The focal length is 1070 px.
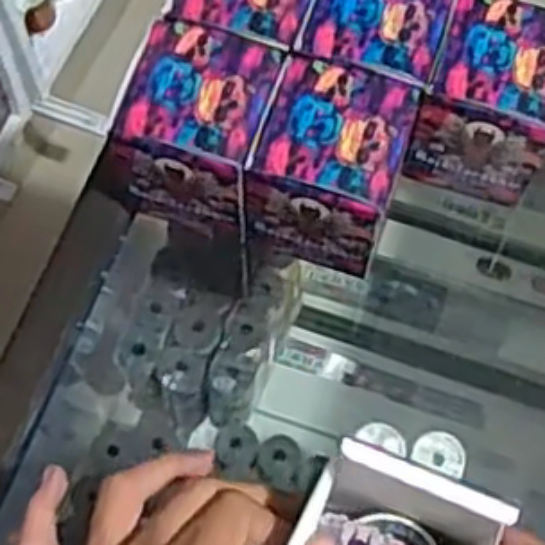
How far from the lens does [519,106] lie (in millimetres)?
531

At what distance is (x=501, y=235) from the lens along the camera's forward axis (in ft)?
3.74

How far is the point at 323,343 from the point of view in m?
1.17

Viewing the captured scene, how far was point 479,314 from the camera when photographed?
3.803 feet

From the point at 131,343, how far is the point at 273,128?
28.5 cm

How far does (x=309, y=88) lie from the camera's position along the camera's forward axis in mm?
538

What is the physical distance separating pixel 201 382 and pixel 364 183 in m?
0.28

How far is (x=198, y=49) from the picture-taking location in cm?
54.2

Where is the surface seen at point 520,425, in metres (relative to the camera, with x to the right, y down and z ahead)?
(0.262, 0.162, 1.124)

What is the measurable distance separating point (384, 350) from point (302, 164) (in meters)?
0.68

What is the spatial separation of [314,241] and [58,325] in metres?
0.15

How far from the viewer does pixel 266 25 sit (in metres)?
0.55

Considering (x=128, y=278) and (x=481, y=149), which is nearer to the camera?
(x=481, y=149)

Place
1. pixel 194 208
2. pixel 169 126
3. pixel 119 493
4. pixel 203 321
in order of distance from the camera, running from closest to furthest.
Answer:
pixel 119 493 < pixel 169 126 < pixel 194 208 < pixel 203 321

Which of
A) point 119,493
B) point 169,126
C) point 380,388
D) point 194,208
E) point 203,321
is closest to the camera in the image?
point 119,493

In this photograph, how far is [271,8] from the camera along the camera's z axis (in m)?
0.55

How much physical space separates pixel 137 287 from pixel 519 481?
0.54 meters

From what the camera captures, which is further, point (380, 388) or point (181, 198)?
point (380, 388)

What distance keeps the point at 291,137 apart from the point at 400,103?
5.8 cm

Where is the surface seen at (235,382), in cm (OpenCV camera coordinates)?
(-2.5, 7.6, 74.6)

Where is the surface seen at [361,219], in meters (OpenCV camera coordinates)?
(0.044, -0.026, 0.525)

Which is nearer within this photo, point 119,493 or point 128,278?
point 119,493

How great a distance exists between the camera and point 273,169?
1.692ft
